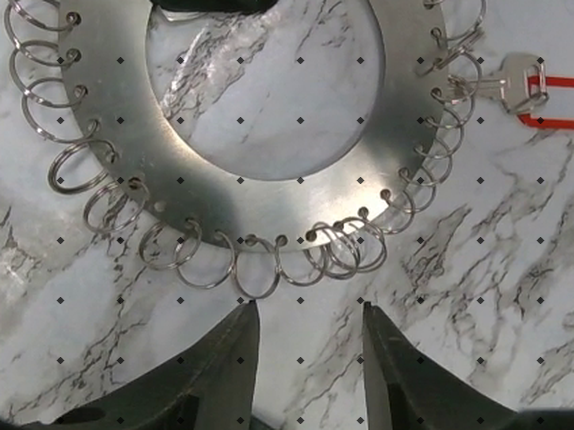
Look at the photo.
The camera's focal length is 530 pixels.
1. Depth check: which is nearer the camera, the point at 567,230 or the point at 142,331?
It's the point at 142,331.
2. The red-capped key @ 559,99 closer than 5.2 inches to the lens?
nope
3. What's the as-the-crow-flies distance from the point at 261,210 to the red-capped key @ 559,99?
That's roughly 5.5 inches.
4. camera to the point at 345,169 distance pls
About 8.1 inches from the camera.
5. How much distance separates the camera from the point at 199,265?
Close to 7.9 inches.
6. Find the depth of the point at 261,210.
The depth is 7.9 inches.
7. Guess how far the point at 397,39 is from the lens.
Approximately 8.1 inches.
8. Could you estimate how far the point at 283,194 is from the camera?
Roughly 7.9 inches.
